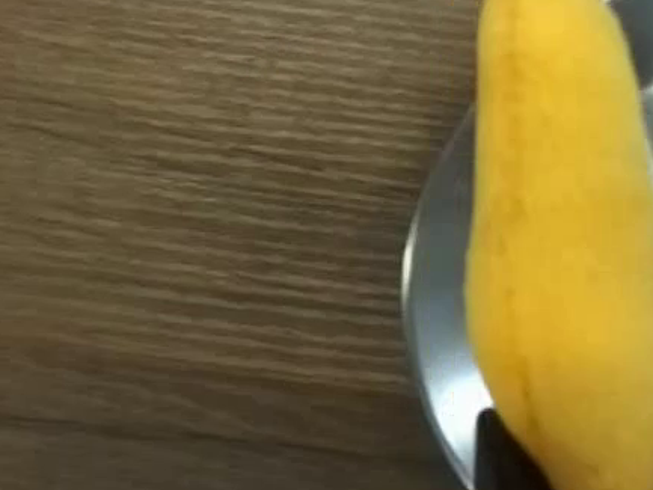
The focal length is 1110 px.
Estimate the distance from the camera to point (125, 21). [m] Leave out the unit.
0.267
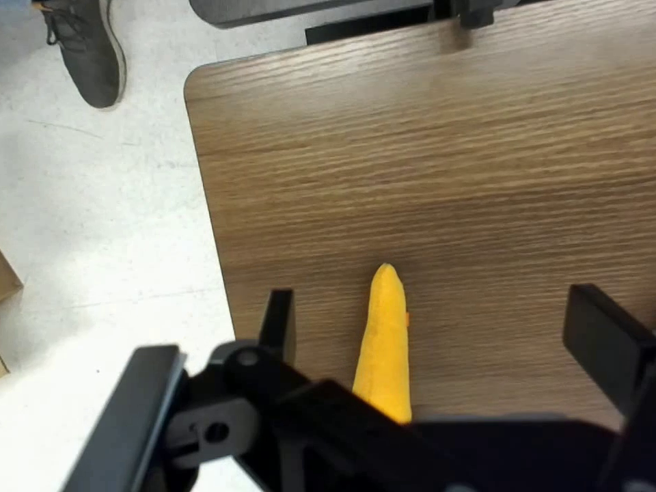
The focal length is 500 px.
Estimate the distance from the camera to point (158, 447). [m] Leave out the unit.
0.089
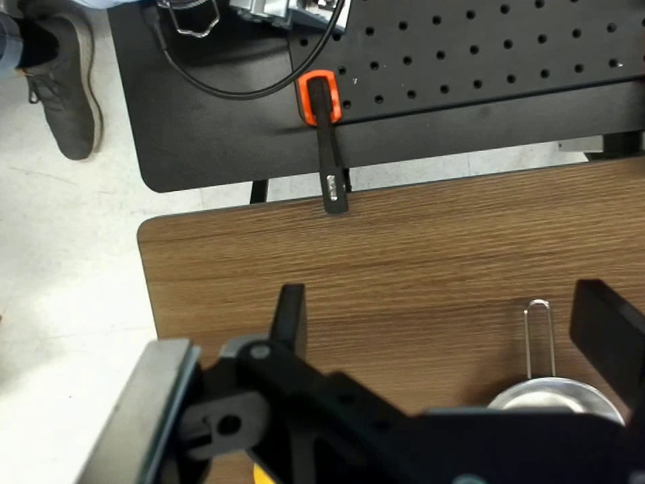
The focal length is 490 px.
Estimate the distance from the camera to point (5, 147). [m] Leave out the unit.
1.164
